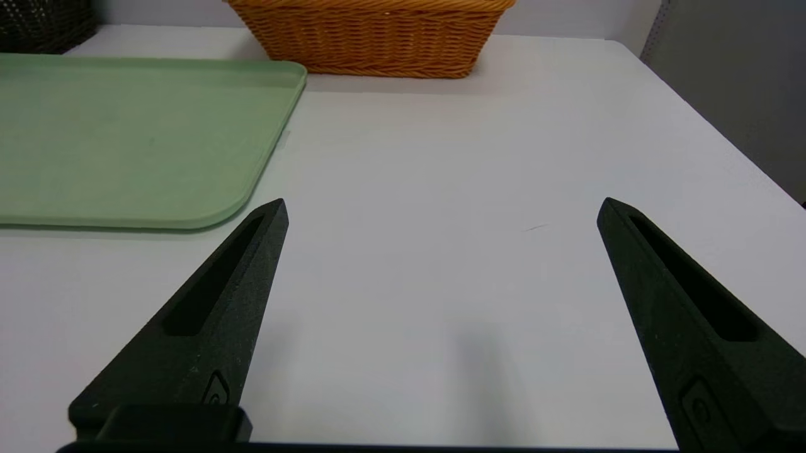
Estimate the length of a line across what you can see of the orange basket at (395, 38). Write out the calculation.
Actual size ≈ 24.1 cm
Edges: (257, 39), (487, 39)
Size in the image = 487 − 257 = 230 px
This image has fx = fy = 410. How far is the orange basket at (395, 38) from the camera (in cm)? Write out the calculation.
Distance = focal length × actual size ÷ size in the image = 410 × 24.1 ÷ 230 = 43.0 cm
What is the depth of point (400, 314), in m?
0.219
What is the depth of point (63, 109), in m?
0.373
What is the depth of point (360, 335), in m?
0.209
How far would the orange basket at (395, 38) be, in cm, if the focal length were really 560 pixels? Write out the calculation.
Distance = focal length × actual size ÷ size in the image = 560 × 24.1 ÷ 230 = 58.7 cm
